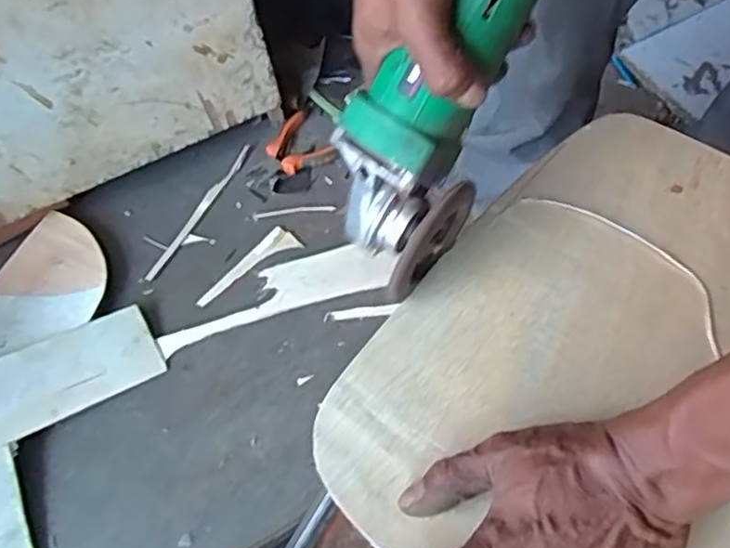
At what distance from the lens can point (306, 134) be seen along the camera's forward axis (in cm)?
106.5

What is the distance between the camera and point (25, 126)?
0.842 metres

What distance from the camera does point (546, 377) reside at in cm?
39.1

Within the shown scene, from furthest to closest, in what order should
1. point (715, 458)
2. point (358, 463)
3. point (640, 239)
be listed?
point (640, 239) > point (358, 463) > point (715, 458)

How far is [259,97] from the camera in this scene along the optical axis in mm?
983

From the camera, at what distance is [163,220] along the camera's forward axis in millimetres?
976

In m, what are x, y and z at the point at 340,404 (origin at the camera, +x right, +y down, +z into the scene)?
(-0.013, 0.076, 0.389)

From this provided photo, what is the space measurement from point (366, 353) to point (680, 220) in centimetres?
23.5

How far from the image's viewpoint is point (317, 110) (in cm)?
107.7

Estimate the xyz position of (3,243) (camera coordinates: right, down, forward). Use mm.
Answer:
(-497, -42, 953)

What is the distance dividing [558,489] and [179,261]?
729 millimetres

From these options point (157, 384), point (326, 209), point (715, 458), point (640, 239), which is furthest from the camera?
point (326, 209)

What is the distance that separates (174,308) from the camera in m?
0.904

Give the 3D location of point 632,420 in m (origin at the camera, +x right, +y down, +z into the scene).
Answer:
(0.134, 0.073, 0.320)

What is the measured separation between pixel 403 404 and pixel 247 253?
1.975 feet

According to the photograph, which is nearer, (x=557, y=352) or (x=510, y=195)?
(x=557, y=352)

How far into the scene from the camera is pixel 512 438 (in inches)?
13.68

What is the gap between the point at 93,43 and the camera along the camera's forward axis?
2.622ft

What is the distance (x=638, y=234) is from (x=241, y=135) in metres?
0.737

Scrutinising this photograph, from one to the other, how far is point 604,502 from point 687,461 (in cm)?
4.7

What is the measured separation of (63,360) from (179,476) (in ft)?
0.685

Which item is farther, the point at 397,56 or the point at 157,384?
the point at 157,384

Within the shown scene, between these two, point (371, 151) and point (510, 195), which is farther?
point (510, 195)
